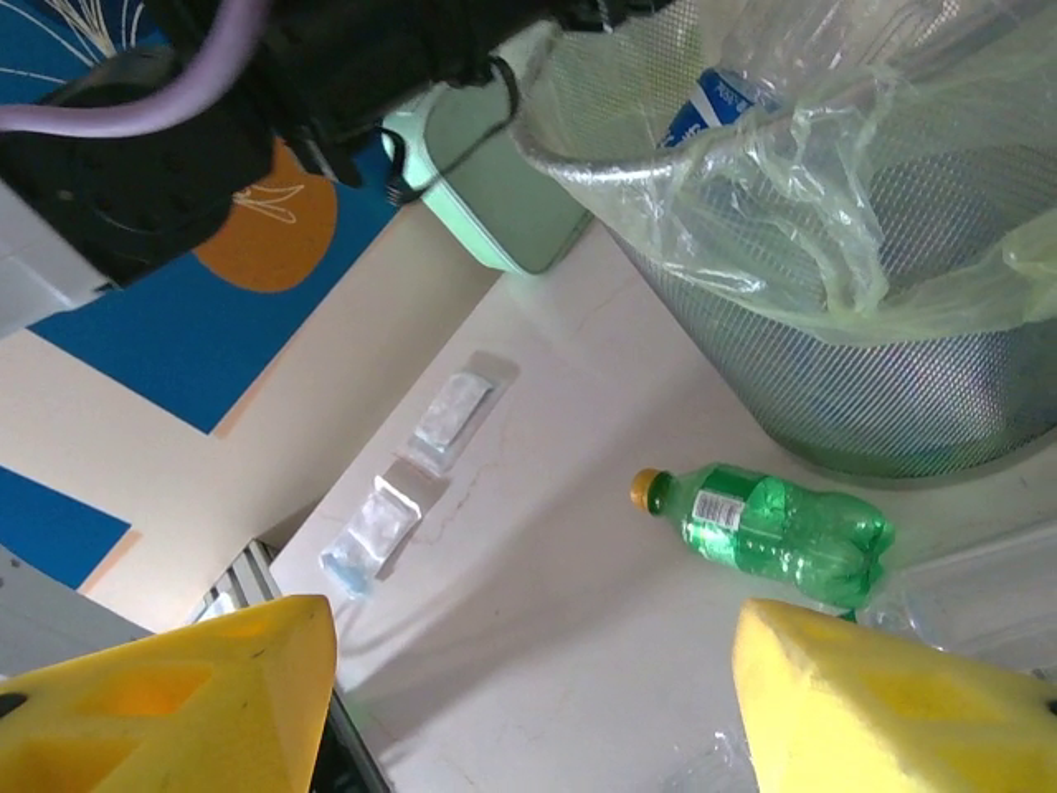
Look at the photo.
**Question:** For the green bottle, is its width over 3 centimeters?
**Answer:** Yes

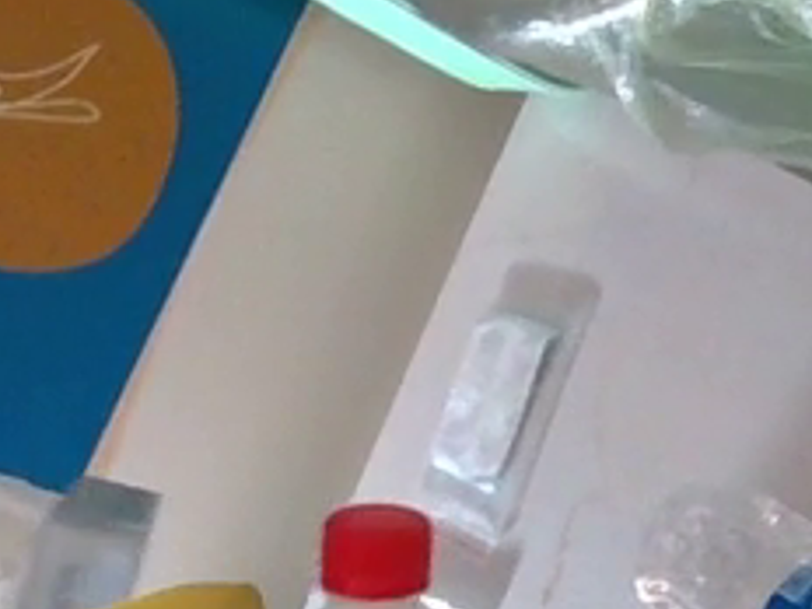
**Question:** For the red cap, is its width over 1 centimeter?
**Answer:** Yes

